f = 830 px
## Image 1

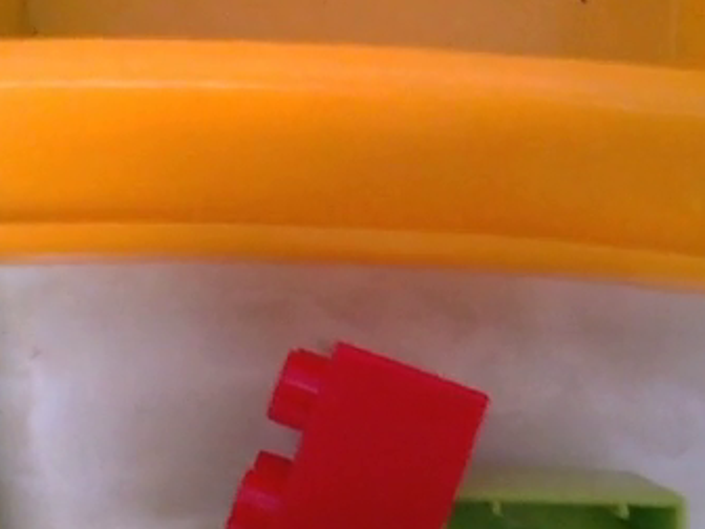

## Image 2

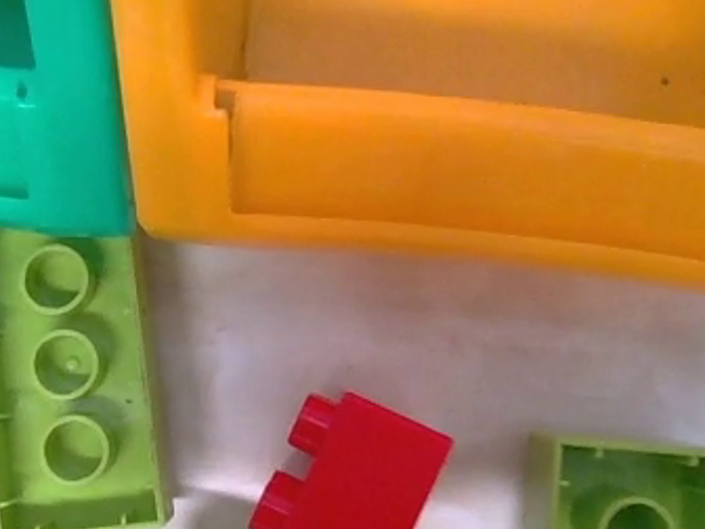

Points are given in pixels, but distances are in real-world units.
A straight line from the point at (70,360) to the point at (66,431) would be 1.3 cm long.
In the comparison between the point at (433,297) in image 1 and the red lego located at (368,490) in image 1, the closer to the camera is the red lego located at (368,490) in image 1.
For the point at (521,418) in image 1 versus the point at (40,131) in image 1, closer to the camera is the point at (40,131) in image 1.
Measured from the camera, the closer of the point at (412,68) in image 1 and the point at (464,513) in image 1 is the point at (412,68) in image 1.
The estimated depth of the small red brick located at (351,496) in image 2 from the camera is 12.9 cm.
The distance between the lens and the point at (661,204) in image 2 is 13.0 cm.
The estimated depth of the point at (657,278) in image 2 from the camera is 13.8 cm.
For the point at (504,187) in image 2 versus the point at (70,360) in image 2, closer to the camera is the point at (504,187) in image 2.
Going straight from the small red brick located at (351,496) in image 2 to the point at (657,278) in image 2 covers 6.2 cm.
